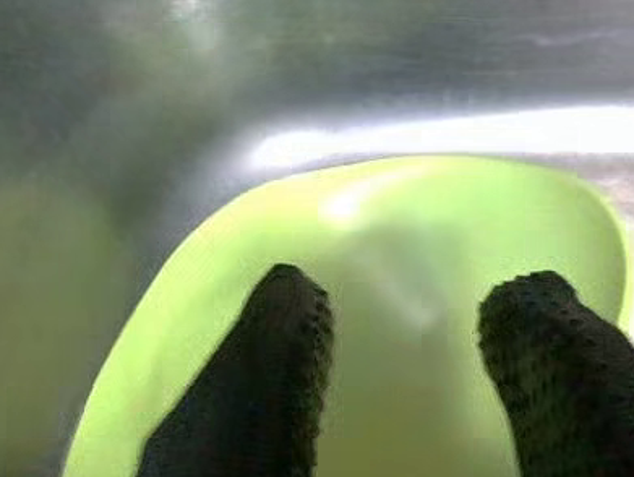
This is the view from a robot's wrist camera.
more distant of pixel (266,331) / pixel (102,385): pixel (102,385)
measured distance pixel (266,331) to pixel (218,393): 0.5 inches
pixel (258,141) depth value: 14.4 inches
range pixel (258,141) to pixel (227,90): 1.3 inches
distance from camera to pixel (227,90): 13.8 inches
